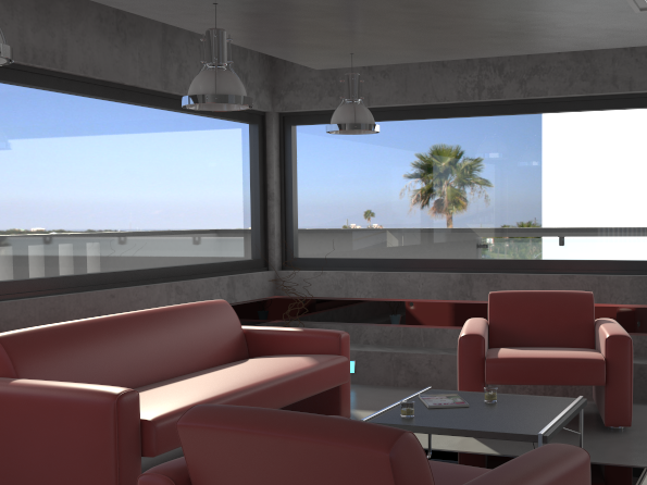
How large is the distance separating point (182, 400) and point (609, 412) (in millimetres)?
2961

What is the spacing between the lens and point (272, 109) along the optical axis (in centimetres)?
915

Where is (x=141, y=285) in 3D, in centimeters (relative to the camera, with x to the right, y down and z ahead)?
(-137, 33, 745)

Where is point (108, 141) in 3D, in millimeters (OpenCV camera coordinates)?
(-1572, -734, 7261)

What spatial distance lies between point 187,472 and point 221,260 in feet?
18.3

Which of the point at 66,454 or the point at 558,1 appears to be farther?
the point at 558,1

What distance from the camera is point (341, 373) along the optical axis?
652 cm

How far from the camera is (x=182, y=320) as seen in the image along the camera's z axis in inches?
253

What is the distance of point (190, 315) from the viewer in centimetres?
653

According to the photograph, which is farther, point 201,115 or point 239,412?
point 201,115

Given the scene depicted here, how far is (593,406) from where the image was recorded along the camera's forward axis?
723 cm

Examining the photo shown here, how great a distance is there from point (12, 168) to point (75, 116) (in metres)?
0.72

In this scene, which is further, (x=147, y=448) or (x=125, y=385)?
(x=125, y=385)

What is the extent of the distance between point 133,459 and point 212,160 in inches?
168

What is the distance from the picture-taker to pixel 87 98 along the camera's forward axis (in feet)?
23.2

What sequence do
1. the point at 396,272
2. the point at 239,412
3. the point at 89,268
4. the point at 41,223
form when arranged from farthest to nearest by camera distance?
the point at 396,272
the point at 89,268
the point at 41,223
the point at 239,412

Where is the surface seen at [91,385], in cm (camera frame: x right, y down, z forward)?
(-111, 69, 470)

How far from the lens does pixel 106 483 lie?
4548 millimetres

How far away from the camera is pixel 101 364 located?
18.3 feet

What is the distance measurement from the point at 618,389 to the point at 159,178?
3.90 meters

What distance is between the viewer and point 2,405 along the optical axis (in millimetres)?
4805

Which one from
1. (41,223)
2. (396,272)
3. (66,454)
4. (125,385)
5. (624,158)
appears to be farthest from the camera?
(396,272)

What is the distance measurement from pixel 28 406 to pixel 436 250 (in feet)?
15.4
